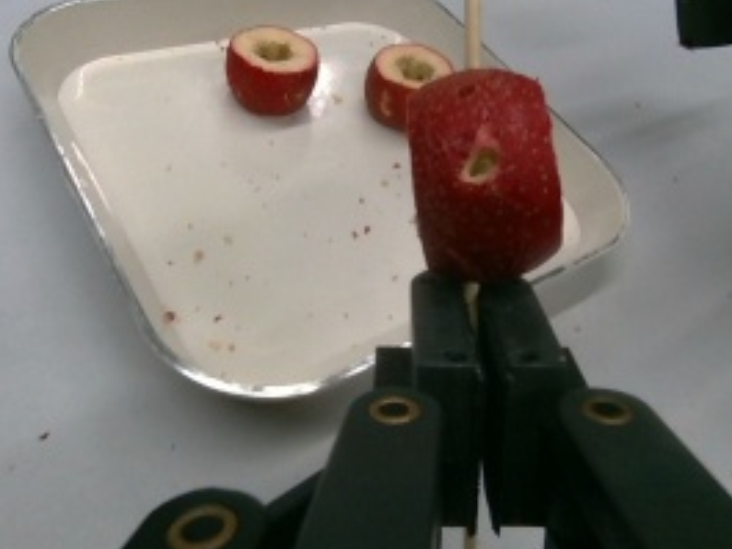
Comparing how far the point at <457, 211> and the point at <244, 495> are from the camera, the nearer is the point at <244, 495>.
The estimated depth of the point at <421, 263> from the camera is 17 centimetres.
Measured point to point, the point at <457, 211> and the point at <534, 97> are 2 centimetres apart.
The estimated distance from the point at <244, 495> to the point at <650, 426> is 4 centimetres.
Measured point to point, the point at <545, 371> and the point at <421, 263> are 10 centimetres apart.
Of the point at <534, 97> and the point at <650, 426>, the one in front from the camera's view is the point at <650, 426>.
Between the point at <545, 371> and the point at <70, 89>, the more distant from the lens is the point at <70, 89>.
